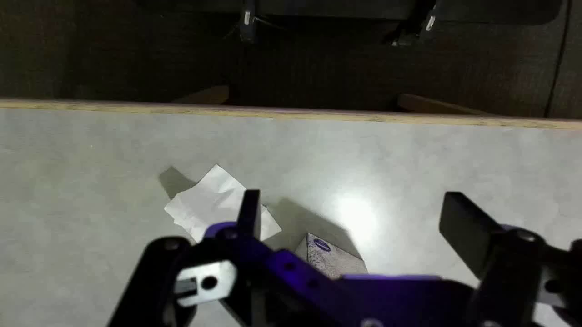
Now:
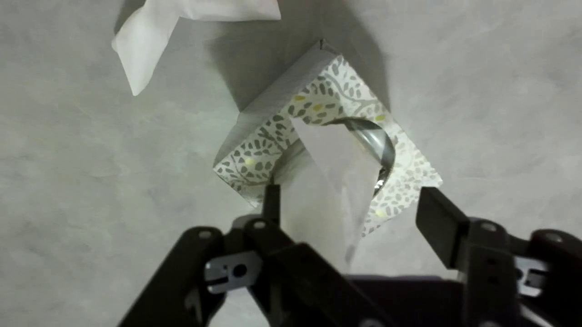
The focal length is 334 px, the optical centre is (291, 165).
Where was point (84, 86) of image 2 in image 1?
hidden
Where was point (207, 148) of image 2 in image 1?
hidden
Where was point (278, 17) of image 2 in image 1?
[280, 230]
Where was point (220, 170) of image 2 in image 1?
out of view
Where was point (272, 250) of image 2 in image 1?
on the gripper
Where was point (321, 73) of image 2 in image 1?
hidden
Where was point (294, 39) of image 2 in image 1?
[291, 235]
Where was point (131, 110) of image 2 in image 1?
hidden
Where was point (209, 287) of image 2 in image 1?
on the gripper
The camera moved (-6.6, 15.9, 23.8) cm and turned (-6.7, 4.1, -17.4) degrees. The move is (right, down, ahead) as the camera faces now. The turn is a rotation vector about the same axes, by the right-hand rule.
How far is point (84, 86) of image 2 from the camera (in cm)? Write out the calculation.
Match in image 1: hidden, so can't triangulate
Depth ≈ 33.7 cm
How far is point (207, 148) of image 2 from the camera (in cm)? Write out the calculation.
Match in image 1: hidden, so can't triangulate
Depth ≈ 35.9 cm
